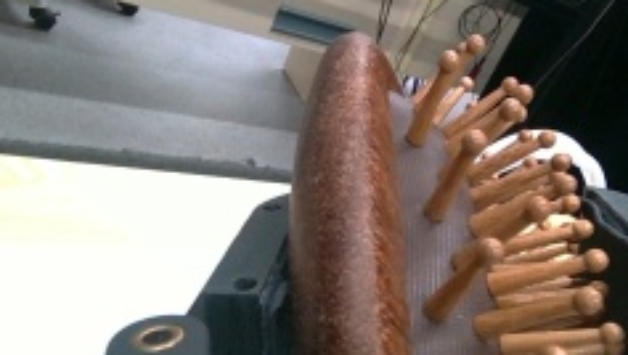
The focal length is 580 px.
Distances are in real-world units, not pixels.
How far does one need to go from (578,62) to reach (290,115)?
89.5 centimetres

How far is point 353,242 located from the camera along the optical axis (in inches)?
2.66

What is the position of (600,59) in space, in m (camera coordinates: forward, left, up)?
(1.264, -0.660, 0.274)

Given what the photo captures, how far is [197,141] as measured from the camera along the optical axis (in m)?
1.528

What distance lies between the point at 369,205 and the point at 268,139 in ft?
5.295

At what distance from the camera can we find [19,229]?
0.931 ft

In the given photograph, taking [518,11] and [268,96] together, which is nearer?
[518,11]

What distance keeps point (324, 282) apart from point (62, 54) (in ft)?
5.624

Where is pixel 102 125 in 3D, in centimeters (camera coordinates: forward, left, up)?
(142.9, 49.1, 11.9)

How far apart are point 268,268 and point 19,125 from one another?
4.562ft

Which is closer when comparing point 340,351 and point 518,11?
point 340,351

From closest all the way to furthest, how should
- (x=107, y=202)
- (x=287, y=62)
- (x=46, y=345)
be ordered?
(x=46, y=345) → (x=107, y=202) → (x=287, y=62)

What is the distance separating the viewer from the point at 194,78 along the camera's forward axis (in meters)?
1.798

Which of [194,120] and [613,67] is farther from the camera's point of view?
[194,120]

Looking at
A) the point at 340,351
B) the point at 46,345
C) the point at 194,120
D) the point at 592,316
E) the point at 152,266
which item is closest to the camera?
the point at 340,351

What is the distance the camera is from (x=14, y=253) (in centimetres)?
26.5

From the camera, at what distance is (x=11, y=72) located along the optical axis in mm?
1468

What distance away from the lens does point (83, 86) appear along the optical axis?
60.45 inches

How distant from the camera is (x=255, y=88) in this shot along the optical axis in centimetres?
190.2

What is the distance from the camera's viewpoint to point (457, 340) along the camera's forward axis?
0.081m

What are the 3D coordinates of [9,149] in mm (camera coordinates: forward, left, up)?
(1243, 606, 54)

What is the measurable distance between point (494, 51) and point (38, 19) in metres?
1.252

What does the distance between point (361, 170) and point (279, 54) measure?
7.140 ft
